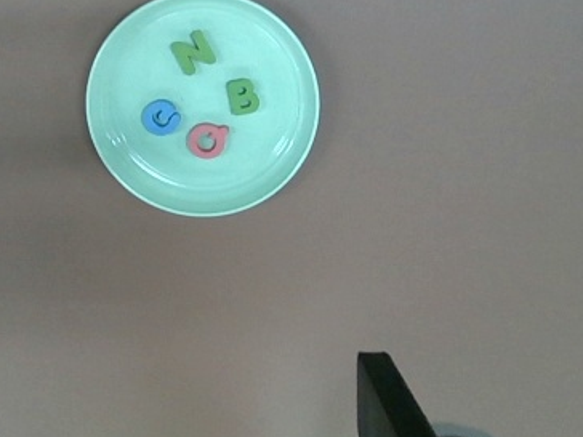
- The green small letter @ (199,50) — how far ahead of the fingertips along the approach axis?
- ~15.0 in
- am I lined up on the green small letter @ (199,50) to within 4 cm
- Nope
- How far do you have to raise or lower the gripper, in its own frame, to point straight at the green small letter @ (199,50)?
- Up 3.7 in
